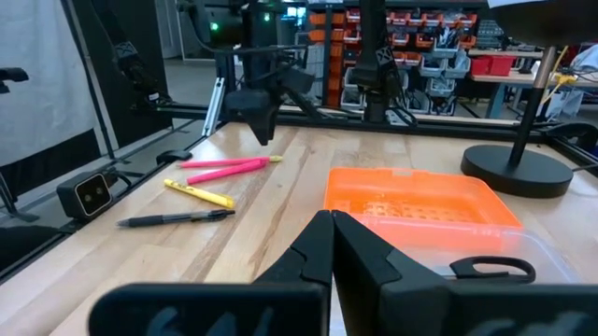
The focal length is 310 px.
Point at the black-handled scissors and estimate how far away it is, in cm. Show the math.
Position in the image: (465, 272)
Edges: (451, 269), (533, 269)
Apparent size = 533 − 451 = 82 px
True size ≈ 7.9 cm
Depth = focal length × true size ÷ apparent size = 310 × 7.9 ÷ 82 = 29.9 cm
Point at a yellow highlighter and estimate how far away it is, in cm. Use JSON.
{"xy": [222, 200], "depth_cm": 40.9}
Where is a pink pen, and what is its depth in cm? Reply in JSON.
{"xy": [254, 164], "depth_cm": 51.6}
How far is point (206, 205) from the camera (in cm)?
41.3
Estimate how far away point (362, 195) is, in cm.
43.8
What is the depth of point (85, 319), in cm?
25.3
